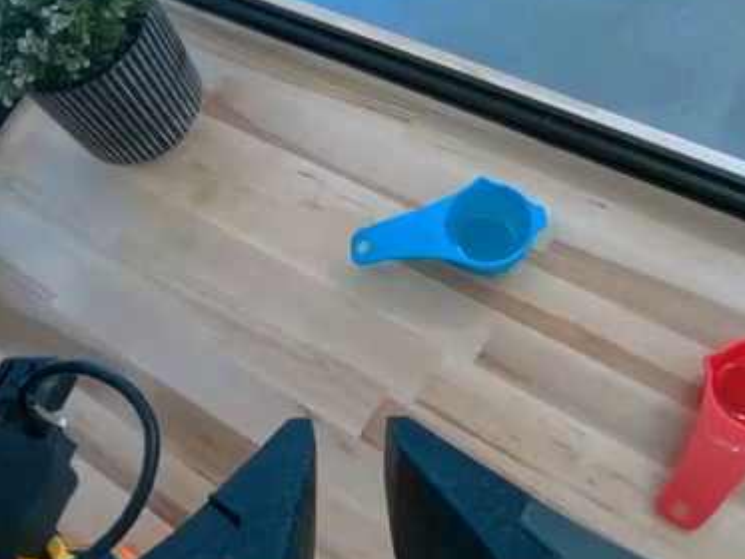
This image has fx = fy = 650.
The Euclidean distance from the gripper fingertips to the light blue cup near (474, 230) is 40.4 cm.
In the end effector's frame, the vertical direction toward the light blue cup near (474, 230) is down.
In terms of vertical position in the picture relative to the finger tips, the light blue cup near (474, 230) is further up.
